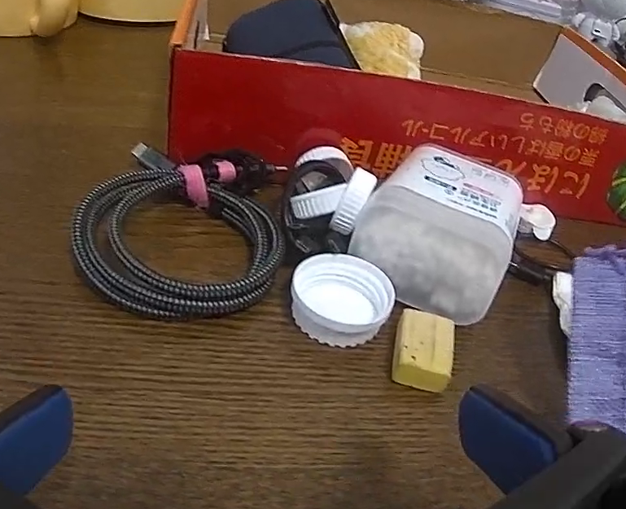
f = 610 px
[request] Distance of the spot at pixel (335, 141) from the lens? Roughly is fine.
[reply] 30 cm
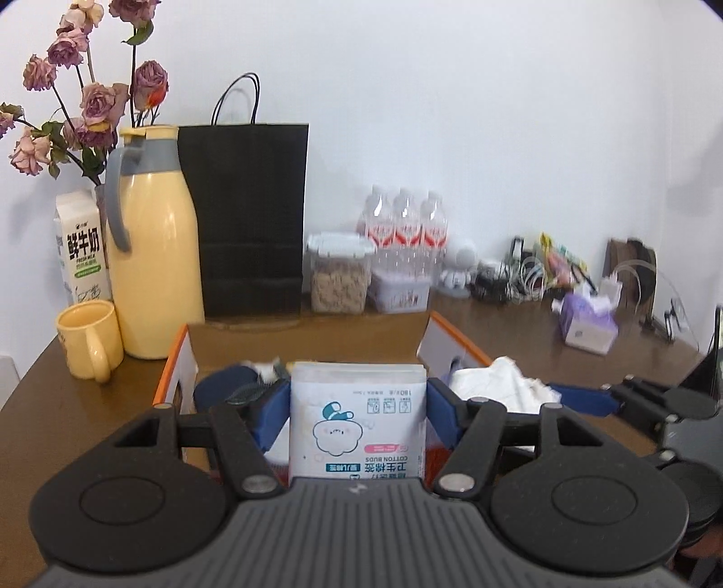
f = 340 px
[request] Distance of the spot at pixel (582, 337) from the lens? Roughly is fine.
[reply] 53 cm
